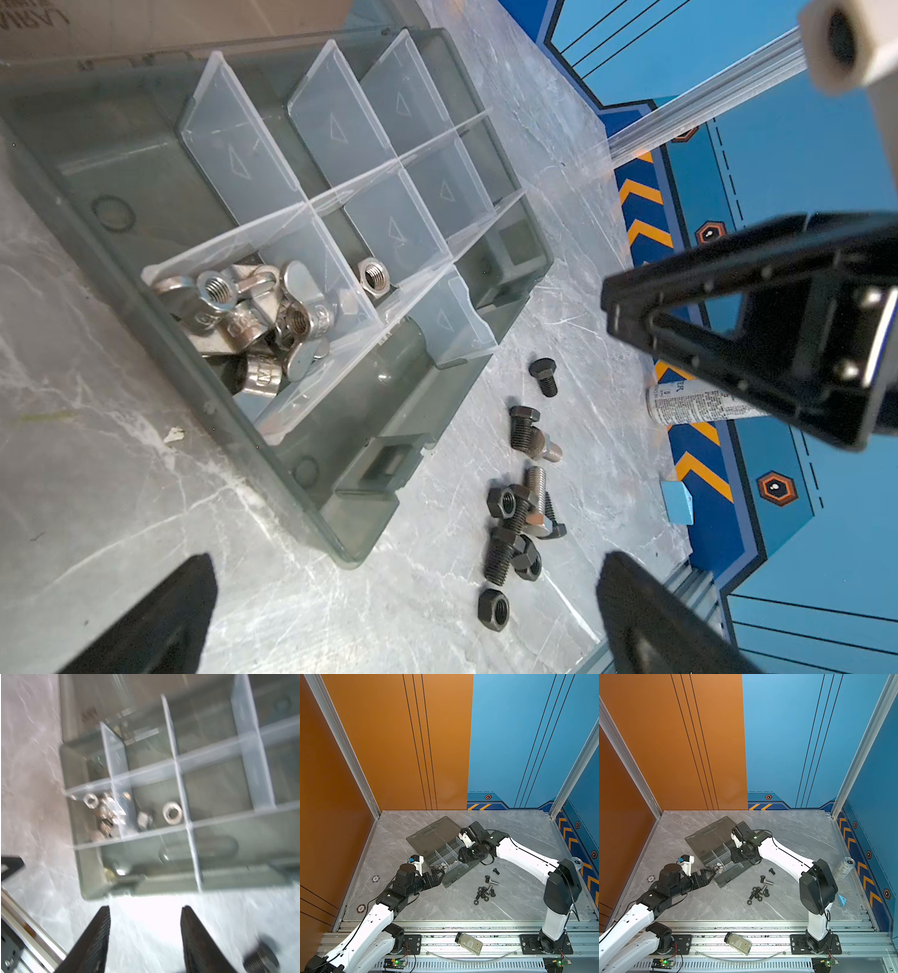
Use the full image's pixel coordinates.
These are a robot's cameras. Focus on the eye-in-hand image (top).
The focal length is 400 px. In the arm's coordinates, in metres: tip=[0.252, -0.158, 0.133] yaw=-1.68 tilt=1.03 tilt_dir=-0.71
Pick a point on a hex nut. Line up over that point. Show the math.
Hex nut: pixel (373, 278)
Going straight down, the gripper lands at: (218, 540)
Gap right in the image ≈ 0.073 m
Gap up in the image ≈ 0.141 m
Image right, in the arm's axes = (cos(yaw), sin(yaw)) = (cos(-1.68), sin(-1.68)) = (-0.109, -0.994)
Image up, in the arm's axes = (-sin(yaw), cos(yaw)) = (0.994, -0.109)
Move = gap right × image right + gap up × image up = 0.073 × (-0.109, -0.994) + 0.141 × (0.994, -0.109) = (0.132, -0.088) m
Target = tip + move = (0.252, -0.158) + (0.132, -0.088) = (0.384, -0.246) m
Distance to move = √(0.132² + (-0.088)²) = 0.159 m
Lined up already (within 0.02 m)? 0.159 ≥ 0.02, so no
